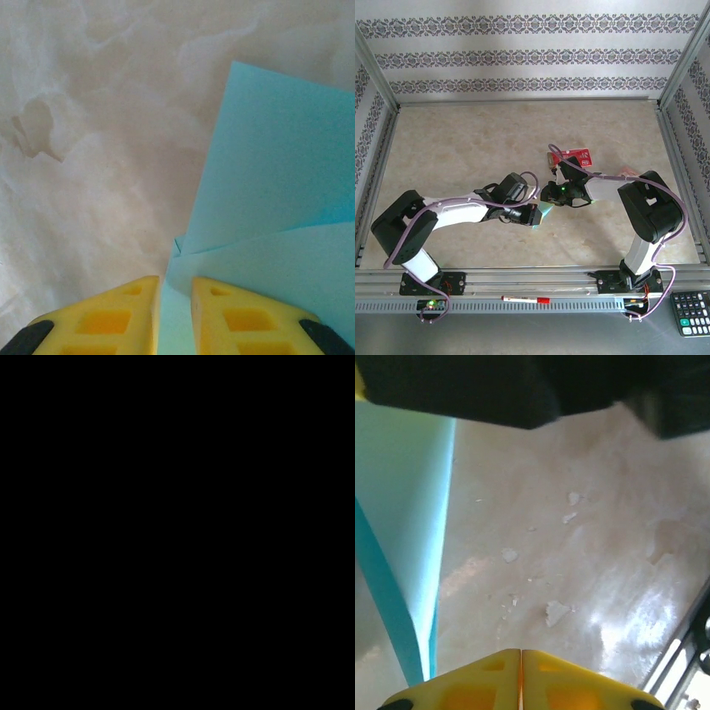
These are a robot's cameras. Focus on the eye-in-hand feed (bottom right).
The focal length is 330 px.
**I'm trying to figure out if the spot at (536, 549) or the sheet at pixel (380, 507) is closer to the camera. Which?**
sheet at pixel (380, 507)

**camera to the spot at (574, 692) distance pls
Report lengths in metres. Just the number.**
0.072

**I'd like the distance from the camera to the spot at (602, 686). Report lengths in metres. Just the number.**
0.070

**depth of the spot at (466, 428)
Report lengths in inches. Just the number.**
4.9

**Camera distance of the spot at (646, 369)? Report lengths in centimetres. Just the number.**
5.0

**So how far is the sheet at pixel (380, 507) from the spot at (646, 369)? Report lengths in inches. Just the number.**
3.4

